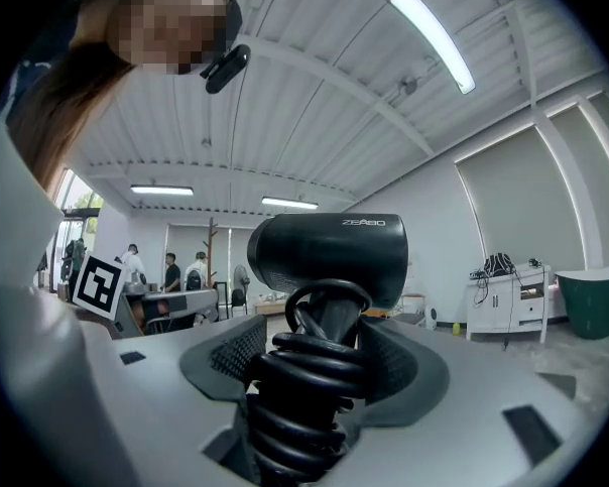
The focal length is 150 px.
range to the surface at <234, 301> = 413 centimeters
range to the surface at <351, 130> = 196 centimeters
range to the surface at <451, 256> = 200 centimeters
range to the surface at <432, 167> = 223 centimeters
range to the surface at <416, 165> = 238 centimeters
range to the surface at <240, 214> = 488 centimeters
